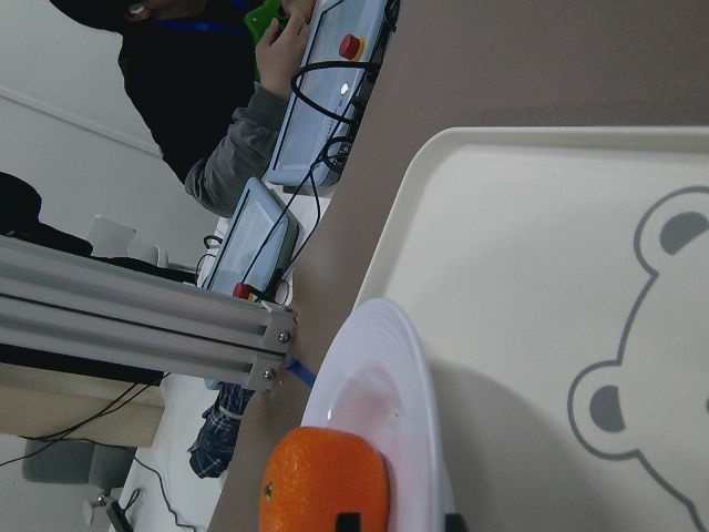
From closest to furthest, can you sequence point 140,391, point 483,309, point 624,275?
point 624,275 < point 483,309 < point 140,391

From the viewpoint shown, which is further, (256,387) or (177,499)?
(177,499)

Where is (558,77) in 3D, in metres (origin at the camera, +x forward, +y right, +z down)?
(0.257, 0.102, -0.094)

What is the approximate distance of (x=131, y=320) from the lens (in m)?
0.358

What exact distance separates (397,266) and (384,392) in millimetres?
117

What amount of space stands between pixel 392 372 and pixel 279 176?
60.4 cm

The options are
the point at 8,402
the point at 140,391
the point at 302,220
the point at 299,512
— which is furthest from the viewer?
the point at 140,391

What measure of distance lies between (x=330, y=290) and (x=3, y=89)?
2.004 metres

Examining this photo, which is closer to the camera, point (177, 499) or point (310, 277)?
point (310, 277)

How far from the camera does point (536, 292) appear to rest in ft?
0.758

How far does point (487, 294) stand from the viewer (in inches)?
10.03

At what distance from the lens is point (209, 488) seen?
2.406 feet

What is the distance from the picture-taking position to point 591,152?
227 millimetres

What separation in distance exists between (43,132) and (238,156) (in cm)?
143.2

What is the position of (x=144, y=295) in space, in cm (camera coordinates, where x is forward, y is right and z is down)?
(35.8, -14.8, 2.2)

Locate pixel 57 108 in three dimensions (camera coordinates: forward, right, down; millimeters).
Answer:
(1904, -1113, -583)

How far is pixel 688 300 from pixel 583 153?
0.083 meters

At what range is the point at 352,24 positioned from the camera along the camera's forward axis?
69.9 cm

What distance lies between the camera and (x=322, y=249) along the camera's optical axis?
414mm

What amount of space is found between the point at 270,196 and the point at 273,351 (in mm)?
415

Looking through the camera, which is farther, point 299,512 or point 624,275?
point 624,275

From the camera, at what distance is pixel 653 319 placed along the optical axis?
18.5 centimetres

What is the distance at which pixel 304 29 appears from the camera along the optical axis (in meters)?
0.839
